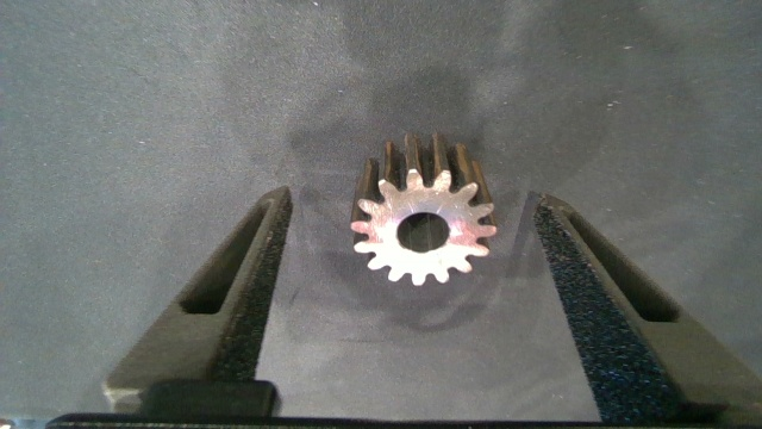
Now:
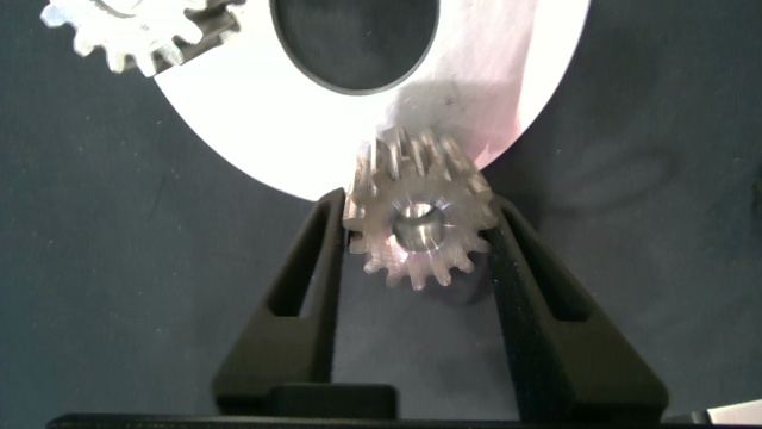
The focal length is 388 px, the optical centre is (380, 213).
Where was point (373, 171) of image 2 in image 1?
moved
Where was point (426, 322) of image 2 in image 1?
[655, 248]
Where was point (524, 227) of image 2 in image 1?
on the gripper
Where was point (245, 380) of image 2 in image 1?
on the gripper
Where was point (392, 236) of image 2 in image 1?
moved
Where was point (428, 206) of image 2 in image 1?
moved
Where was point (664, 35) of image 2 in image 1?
out of view
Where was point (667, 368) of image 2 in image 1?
out of view
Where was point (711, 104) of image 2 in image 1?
out of view
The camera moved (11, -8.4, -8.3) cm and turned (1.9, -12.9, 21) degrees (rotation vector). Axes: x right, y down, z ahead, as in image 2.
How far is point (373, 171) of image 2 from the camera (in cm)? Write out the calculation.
In image 1: it moved, so can't triangulate
Depth ≈ 10.7 cm
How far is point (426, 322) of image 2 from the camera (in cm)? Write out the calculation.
In image 1: (655, 248)
Lens distortion: small
Without the rotation = (655, 248) rotated by (-1.9, 12.9, -21) degrees = (807, 128)
Shift in x = 807 − 426 = 381 px
Pixels from centre = 807 − 380 = 427 px
Depth = (focal length × move right − pixels from centre × move ahead) ÷ shift = (388 × 11 − 427 × (-8.3)) ÷ 381 = (4268 − (-3544.1)) ÷ 381 = 7812.1 ÷ 381 = 20.5 cm
